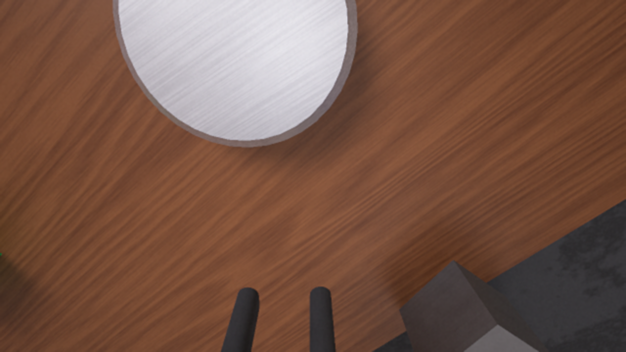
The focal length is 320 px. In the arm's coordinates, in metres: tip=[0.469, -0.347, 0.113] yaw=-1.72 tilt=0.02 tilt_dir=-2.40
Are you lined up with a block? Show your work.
Block: pixel (465, 317)
Going straight down, the gripper lands at: (291, 210)
Gap right in the image ≈ 0.089 m
Gap up in the image ≈ -0.045 m
Image right, in the arm's axes = (cos(yaw), sin(yaw)) = (cos(-1.72), sin(-1.72)) = (-0.149, -0.989)
Image up, in the arm's axes = (-sin(yaw), cos(yaw)) = (0.989, -0.149)
Move = gap right × image right + gap up × image up = 0.089 × (-0.149, -0.989) + (-0.045) × (0.989, -0.149) = (-0.058, -0.081) m
Target = tip + move = (0.469, -0.347) + (-0.058, -0.081) = (0.411, -0.428) m
Length of the move = √((-0.058)² + (-0.081)²) = 0.100 m
Lined up (within 0.02 m)? 0.100 ≥ 0.02, so no
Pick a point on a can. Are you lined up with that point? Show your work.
Can: pixel (239, 63)
Going straight down, the gripper lands at: (291, 210)
Gap right in the image ≈ -0.015 m
Gap up in the image ≈ 0.079 m
Image right, in the arm's axes = (cos(yaw), sin(yaw)) = (cos(-1.72), sin(-1.72)) = (-0.149, -0.989)
Image up, in the arm's axes = (-sin(yaw), cos(yaw)) = (0.989, -0.149)
Move = gap right × image right + gap up × image up = -0.015 × (-0.149, -0.989) + 0.079 × (0.989, -0.149) = (0.080, 0.003) m
Target = tip + move = (0.469, -0.347) + (0.080, 0.003) = (0.549, -0.344) m
Length of the move = √(0.080² + 0.003²) = 0.080 m
Lined up (within 0.02 m)? 0.080 ≥ 0.02, so no
